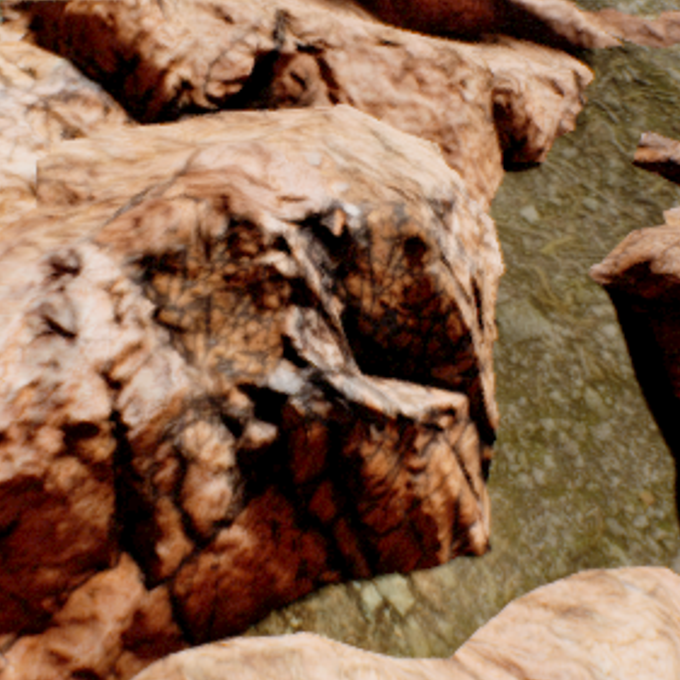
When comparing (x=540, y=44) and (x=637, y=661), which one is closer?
(x=637, y=661)

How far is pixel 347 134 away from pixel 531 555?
1128 centimetres

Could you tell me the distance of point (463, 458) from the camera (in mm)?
19244

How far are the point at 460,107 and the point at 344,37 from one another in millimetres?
4646

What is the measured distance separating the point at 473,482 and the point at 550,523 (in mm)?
2715

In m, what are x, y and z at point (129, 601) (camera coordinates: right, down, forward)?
(-3.61, 4.31, 13.88)

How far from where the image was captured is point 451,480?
60.0ft

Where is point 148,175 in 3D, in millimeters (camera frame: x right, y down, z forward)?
(-4646, -4023, 18155)

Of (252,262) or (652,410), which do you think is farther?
(652,410)

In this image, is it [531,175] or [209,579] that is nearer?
[209,579]

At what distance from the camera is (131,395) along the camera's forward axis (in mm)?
14106

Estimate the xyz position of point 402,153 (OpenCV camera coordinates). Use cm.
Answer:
(159, -483, 1942)

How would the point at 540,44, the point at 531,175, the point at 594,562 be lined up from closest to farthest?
the point at 594,562, the point at 531,175, the point at 540,44

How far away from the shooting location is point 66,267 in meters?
15.5

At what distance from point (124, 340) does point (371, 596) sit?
7421 mm

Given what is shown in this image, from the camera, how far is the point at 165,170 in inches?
710

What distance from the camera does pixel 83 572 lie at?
45.8 ft

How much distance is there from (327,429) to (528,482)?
837cm

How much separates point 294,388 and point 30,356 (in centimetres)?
479

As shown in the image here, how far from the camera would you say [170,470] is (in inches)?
555

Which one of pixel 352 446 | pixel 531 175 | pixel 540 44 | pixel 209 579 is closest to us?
pixel 209 579

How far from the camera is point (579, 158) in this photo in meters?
29.4

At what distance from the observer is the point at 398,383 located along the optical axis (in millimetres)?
17725
